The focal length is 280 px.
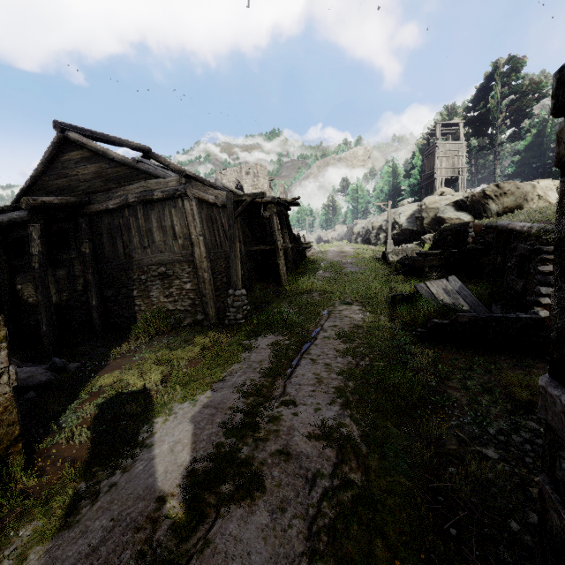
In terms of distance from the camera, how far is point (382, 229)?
112 feet

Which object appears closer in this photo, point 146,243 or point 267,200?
point 146,243

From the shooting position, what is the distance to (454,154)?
3228 cm

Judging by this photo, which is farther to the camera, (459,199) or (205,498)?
(459,199)

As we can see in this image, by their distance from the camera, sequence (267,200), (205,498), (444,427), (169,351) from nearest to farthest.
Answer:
(205,498) < (444,427) < (169,351) < (267,200)

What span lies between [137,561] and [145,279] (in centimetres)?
974

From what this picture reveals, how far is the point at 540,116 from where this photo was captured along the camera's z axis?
46.5m

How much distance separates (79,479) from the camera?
14.0 feet

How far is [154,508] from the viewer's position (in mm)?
3625

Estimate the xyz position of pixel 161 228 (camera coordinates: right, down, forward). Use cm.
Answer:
(-471, -212, 1104)

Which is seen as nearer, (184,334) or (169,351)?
(169,351)

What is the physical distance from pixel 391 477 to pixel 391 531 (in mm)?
733

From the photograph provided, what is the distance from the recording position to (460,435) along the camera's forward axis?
4613mm

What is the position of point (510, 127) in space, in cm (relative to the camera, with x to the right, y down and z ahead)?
(2656, -1803, 3288)

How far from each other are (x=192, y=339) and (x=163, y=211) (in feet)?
17.0

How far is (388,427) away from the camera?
15.8 ft

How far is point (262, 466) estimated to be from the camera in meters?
4.15

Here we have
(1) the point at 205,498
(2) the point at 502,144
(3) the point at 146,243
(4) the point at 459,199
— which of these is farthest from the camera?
(2) the point at 502,144

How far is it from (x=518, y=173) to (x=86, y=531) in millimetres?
53436

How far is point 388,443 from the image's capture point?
14.6ft

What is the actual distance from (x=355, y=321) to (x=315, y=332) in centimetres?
153

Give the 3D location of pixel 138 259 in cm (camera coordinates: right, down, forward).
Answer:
(-582, -94, 1139)

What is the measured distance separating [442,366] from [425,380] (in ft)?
2.25
